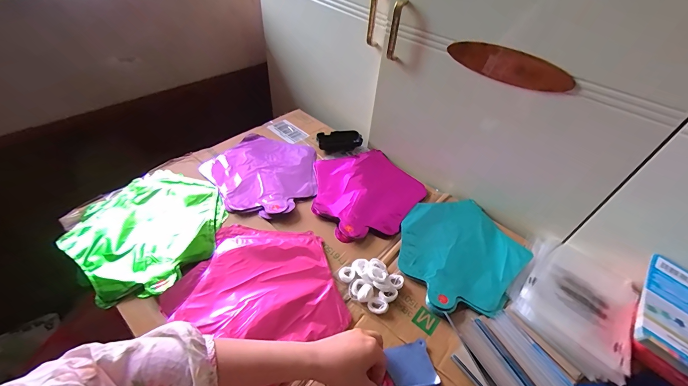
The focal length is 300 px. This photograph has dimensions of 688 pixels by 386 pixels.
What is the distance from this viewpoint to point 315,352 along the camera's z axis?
335 millimetres

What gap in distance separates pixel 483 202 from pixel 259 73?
88.9 centimetres

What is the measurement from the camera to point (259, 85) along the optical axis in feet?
3.695

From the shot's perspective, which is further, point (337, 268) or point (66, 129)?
point (66, 129)

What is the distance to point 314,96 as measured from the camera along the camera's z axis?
124.9cm

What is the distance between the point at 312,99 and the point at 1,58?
872 millimetres

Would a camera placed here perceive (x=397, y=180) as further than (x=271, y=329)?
Yes

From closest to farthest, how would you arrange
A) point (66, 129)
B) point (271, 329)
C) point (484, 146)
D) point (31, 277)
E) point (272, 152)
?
point (271, 329) → point (31, 277) → point (484, 146) → point (272, 152) → point (66, 129)

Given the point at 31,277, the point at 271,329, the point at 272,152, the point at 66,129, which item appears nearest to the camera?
the point at 271,329

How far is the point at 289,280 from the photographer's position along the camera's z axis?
482mm

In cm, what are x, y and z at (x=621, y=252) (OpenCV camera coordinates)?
(49.8, 10.7, 54.4)

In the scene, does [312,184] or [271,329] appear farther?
[312,184]

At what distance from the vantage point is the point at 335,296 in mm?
468

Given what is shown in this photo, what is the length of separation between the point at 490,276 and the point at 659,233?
0.295 meters

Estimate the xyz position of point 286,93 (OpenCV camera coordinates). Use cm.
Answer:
(-22.8, -39.4, 119.1)

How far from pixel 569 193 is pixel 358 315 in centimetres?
50.0

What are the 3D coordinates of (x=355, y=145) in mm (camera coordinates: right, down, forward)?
(29, -120, 762)

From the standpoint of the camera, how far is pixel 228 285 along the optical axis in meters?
0.473

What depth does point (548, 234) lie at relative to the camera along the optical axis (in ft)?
2.006

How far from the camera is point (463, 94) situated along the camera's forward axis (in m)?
0.605

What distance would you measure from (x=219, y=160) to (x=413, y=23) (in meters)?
0.484

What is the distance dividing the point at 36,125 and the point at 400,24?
0.972 meters

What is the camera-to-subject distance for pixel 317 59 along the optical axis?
1.166 meters
